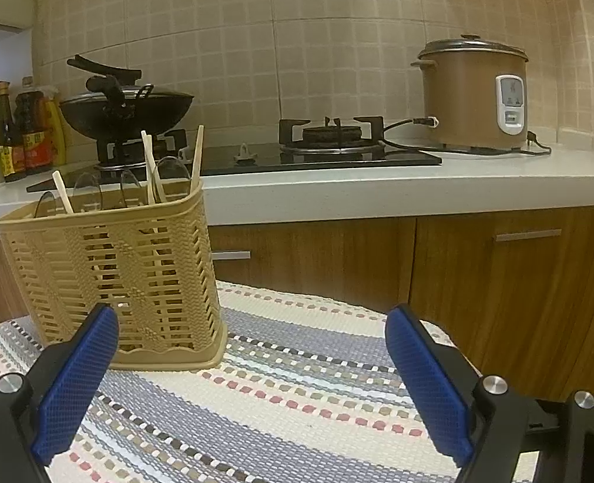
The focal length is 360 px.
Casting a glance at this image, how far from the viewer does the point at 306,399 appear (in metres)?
0.253

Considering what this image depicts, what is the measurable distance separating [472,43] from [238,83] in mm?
644

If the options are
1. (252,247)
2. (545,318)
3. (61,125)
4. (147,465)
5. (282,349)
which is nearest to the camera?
(147,465)

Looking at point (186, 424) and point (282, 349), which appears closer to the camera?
point (186, 424)

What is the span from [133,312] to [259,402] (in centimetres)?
12.2

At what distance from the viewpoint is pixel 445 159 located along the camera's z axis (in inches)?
23.18

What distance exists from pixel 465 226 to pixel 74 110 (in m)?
0.747

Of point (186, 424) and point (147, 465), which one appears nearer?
point (147, 465)

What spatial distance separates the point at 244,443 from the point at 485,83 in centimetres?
75.2

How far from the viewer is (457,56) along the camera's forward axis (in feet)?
2.106

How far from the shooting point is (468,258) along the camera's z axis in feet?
1.676

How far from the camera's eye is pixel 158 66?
3.035 ft

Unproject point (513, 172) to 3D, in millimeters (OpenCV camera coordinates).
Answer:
(330, -96, 470)

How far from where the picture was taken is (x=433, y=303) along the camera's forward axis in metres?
0.542

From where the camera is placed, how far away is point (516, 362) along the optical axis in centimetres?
60.6

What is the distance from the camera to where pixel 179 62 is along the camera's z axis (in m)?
0.926

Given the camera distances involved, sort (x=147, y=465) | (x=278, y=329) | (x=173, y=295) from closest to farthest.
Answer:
(x=147, y=465)
(x=173, y=295)
(x=278, y=329)

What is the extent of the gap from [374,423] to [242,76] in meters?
0.960

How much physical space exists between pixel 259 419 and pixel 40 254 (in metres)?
0.216

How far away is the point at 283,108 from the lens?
0.985 metres

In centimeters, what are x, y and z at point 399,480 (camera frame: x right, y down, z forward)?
(6.6, 14.4, 17.8)

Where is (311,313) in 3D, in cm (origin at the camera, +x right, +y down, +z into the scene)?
(1.5, 7.2, 35.9)

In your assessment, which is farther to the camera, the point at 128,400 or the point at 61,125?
the point at 61,125
